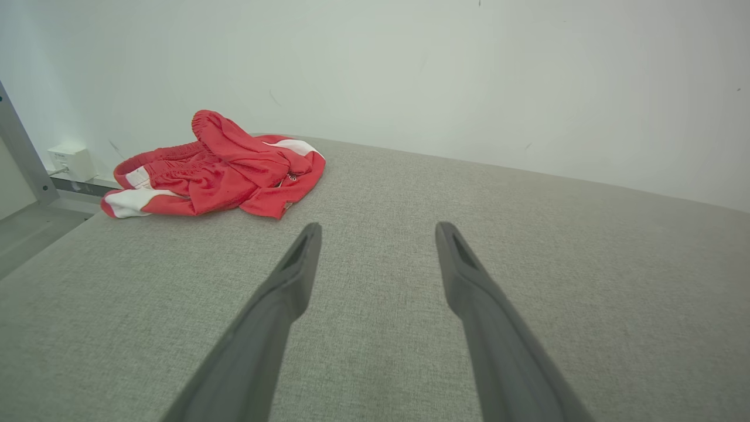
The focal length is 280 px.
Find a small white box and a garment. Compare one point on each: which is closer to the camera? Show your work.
Small white box: at (68, 156), depth ≈ 71.1 cm
Garment: at (232, 170), depth ≈ 29.2 cm
Compare the depths: 29.2 < 71.1
Answer: garment
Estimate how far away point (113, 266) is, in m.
0.223
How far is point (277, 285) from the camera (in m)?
0.079
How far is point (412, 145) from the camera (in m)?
0.646
